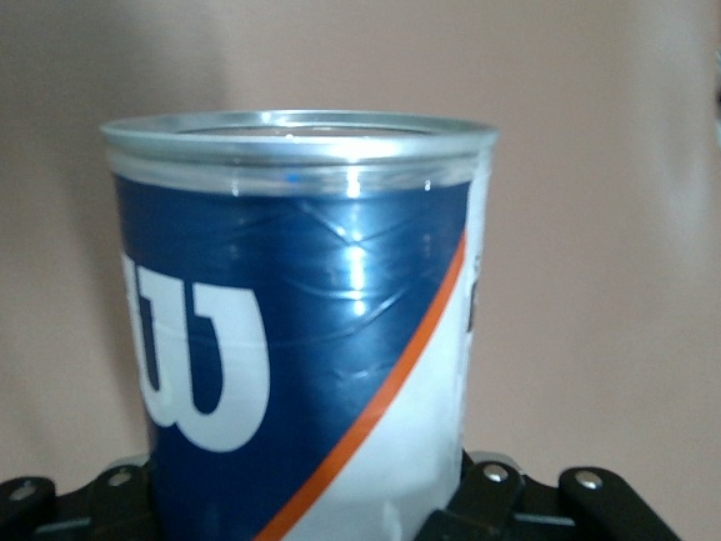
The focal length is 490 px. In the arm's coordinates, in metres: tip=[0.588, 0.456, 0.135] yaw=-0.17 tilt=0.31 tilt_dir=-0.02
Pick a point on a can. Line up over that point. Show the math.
Can: at (301, 244)
Where the gripper would land: (262, 329)
Error right in the image ≈ -0.020 m (measured parallel to the ground, though from here the point appears right of the landing spot)
Error up in the image ≈ 0.065 m
Image right, in the arm's axes = (cos(yaw), sin(yaw)) = (cos(-0.17), sin(-0.17)) = (0.986, -0.169)
Image up, in the arm's axes = (-sin(yaw), cos(yaw)) = (0.169, 0.986)
Move = error right × image right + error up × image up = -0.020 × (0.986, -0.169) + 0.065 × (0.169, 0.986) = (-0.009, 0.067) m
New position = tip + move = (0.588, 0.456) + (-0.009, 0.067) = (0.579, 0.523) m
Length of the move = √((-0.009)² + 0.067²) = 0.068 m
Lined up to begin with (within 0.02 m)? 0.068 ≥ 0.02, so no
